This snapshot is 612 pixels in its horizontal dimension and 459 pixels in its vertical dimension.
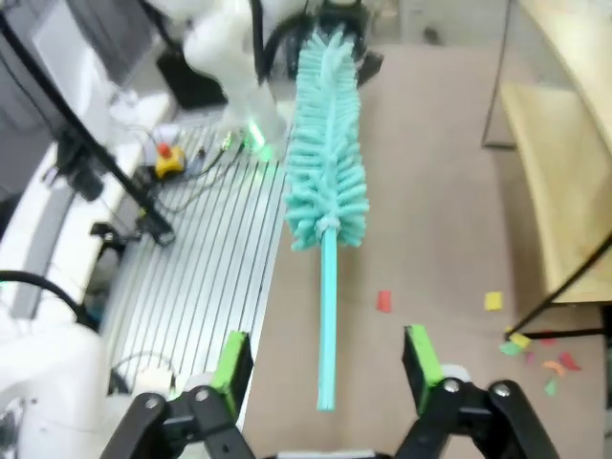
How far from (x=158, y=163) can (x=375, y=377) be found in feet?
3.068

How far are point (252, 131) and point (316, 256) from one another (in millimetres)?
498

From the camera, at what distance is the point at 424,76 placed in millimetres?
750

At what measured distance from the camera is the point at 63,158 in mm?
999

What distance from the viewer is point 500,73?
26.34 inches

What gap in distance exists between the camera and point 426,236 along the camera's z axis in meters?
0.565

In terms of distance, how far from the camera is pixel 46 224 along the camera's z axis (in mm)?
920

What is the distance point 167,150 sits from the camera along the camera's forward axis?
41.92 inches

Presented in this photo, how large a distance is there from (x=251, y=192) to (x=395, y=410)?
2.141 ft

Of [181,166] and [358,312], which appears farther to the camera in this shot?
[181,166]

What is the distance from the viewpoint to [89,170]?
38.76 inches

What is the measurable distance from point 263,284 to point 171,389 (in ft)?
1.062

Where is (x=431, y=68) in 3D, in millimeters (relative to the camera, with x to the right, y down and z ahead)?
(340, -426, 756)

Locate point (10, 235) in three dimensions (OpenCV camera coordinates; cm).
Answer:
(-108.4, -1.2, 100.6)

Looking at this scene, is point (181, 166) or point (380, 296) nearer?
point (380, 296)

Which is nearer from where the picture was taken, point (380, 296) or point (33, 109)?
point (380, 296)

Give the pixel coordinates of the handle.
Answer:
(325, 316)

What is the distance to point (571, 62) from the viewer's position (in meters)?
0.235
